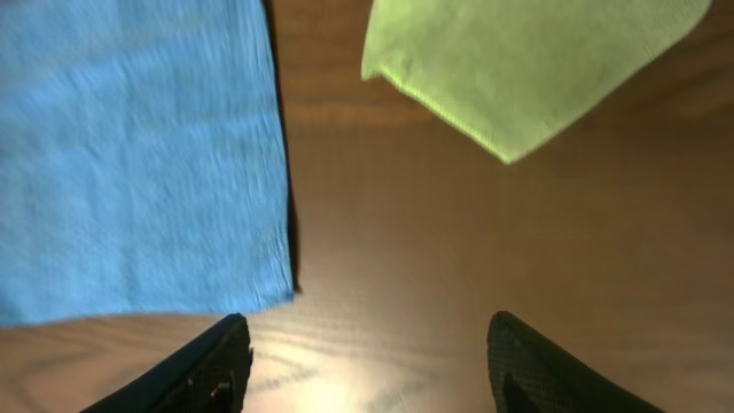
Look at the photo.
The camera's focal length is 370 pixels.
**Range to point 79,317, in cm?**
32.2 cm.

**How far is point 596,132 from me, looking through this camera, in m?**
0.242 m.

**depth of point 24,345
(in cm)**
33.4 cm.

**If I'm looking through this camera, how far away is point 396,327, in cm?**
26.8 cm.

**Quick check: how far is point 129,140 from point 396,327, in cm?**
26.7 cm.

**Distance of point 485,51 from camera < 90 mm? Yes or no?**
No.

